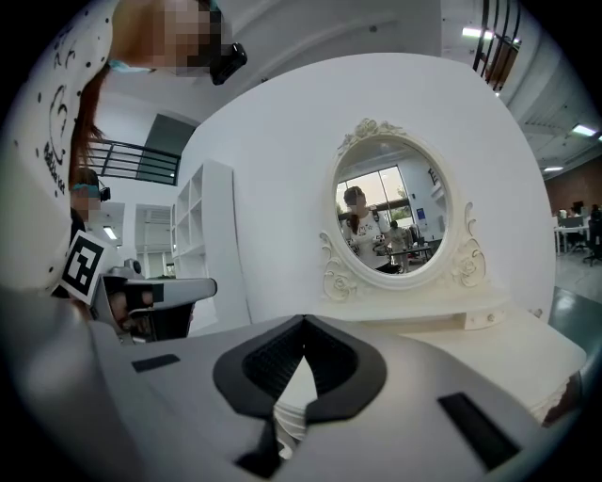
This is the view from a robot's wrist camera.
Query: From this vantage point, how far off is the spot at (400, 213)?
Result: The distance between the lens and the spot at (400, 213) is 19.0 in.
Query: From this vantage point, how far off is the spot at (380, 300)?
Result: The distance between the lens and the spot at (380, 300) is 19.6 in.
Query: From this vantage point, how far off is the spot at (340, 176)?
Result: The distance between the lens and the spot at (340, 176) is 23.1 in.
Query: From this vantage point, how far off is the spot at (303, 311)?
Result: The distance between the lens and the spot at (303, 311) is 28.6 in.
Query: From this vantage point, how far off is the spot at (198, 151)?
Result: The distance between the lens and the spot at (198, 151) is 64.8 in.
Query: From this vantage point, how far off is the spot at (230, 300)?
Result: The distance between the lens and the spot at (230, 300) is 34.6 in.
